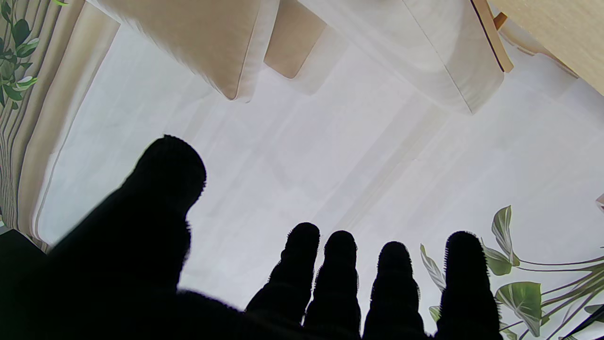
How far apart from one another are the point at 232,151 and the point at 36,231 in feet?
2.127

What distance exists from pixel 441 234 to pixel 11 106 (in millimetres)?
985

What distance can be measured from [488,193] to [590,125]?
18.2 cm

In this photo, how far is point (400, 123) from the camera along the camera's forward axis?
1.610ft

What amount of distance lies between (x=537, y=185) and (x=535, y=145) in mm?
69

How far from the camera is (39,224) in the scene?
0.694m

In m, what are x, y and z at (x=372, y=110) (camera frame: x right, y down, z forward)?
(0.120, -0.116, 0.492)

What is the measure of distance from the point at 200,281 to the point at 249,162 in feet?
1.149

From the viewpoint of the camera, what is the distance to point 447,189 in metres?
0.493

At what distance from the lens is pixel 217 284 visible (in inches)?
25.78

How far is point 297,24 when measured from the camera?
45.9 cm

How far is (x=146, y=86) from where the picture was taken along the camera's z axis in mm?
518

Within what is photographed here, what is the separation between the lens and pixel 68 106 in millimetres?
557

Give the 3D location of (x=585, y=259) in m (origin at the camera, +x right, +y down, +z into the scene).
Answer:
(0.508, 0.163, 0.462)

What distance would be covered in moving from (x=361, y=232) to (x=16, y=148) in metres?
0.849

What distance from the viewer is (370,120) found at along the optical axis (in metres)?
0.498

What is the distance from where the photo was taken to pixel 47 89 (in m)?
0.548

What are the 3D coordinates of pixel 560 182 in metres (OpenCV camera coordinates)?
(0.429, 0.021, 0.434)
